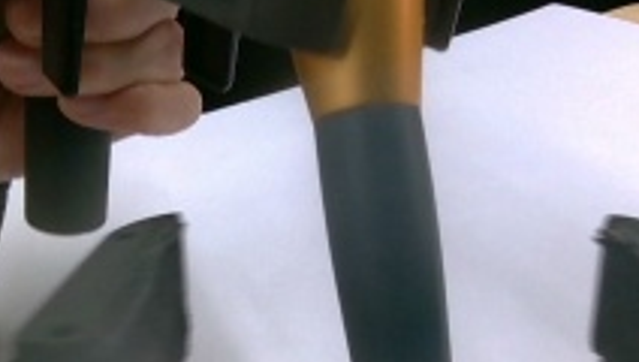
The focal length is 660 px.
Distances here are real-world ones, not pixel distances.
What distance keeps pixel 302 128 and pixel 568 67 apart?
0.193m

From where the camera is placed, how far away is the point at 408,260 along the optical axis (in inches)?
3.65

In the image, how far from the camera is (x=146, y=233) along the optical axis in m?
0.102

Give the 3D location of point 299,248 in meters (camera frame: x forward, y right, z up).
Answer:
(0.332, -0.010, -0.035)

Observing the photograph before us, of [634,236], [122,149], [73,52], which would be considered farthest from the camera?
[122,149]

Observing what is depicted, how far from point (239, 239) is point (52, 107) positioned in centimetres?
17.8

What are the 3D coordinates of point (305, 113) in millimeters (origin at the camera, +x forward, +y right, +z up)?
(478, -9, 48)

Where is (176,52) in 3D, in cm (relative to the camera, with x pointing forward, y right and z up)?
(18.4, -3.9, 3.5)

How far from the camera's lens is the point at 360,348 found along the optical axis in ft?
0.315

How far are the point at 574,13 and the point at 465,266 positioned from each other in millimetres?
353

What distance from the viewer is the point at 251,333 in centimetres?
28.3

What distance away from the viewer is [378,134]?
92 millimetres

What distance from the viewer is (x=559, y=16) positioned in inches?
21.85

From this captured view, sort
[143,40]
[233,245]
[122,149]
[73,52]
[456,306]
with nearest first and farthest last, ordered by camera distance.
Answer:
[73,52]
[143,40]
[456,306]
[233,245]
[122,149]

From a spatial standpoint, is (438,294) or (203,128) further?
(203,128)

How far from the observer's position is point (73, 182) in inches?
7.40

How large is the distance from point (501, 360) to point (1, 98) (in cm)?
19.3

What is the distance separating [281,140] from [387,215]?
13.99 inches

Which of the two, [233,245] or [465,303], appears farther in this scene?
[233,245]

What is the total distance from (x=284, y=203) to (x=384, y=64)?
28.5 centimetres

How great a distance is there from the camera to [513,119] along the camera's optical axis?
0.412 metres

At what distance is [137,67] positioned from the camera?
0.574ft

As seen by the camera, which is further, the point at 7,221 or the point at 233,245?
the point at 7,221
